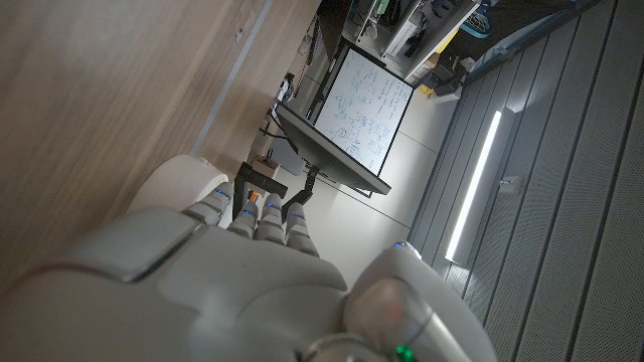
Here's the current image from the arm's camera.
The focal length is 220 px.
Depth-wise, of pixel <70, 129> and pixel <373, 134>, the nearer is pixel <70, 129>.
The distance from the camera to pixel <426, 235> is 7.1 feet.
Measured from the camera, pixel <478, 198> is 5.6 feet away.
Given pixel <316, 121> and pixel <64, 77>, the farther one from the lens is pixel <316, 121>.
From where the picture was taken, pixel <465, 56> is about 7.0 feet away.
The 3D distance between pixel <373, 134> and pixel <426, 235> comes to 3.4 feet.
